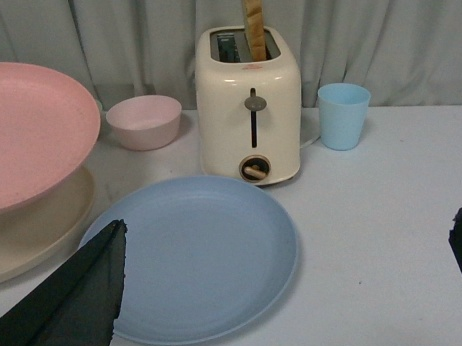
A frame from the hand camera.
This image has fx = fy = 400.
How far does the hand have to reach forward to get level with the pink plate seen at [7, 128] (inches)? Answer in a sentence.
Only counting the approach direction, the pink plate seen at [7, 128] is forward of the fingertip plane by 11.9 inches.

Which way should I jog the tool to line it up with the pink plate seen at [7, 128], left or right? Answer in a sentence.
The pink plate seen at [7, 128] is positioned to the gripper's left.

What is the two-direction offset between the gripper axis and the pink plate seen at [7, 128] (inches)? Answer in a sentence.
It's 10.4 inches to the left and 5.7 inches down in the gripper's frame.

